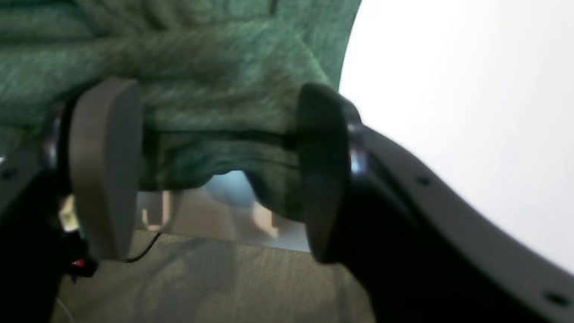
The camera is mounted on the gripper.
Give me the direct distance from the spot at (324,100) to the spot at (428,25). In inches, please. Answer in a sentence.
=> The distance from the spot at (324,100) to the spot at (428,25) is 3.4 inches.
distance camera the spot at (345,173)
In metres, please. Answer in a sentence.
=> In this image, the depth of the spot at (345,173) is roughly 0.088 metres.
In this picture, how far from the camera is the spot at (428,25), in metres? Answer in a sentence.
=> Along the camera's viewing axis, the spot at (428,25) is 0.166 metres out.
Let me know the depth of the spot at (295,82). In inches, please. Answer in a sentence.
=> The depth of the spot at (295,82) is 5.5 inches.
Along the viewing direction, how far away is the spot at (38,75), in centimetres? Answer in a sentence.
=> The distance between the lens and the spot at (38,75) is 12.7 centimetres.
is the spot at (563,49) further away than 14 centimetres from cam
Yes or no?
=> Yes
